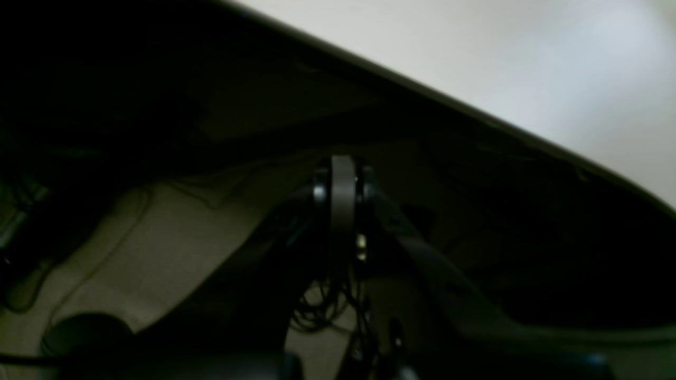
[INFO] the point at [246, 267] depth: 7 centimetres
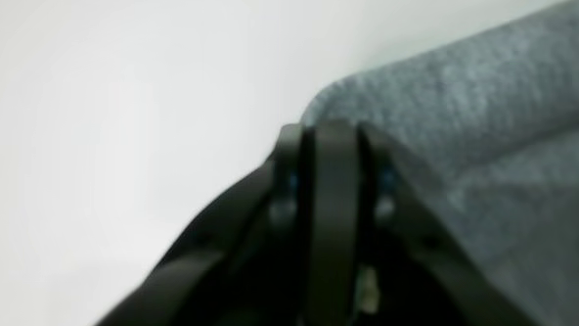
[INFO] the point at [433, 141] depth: 14 centimetres
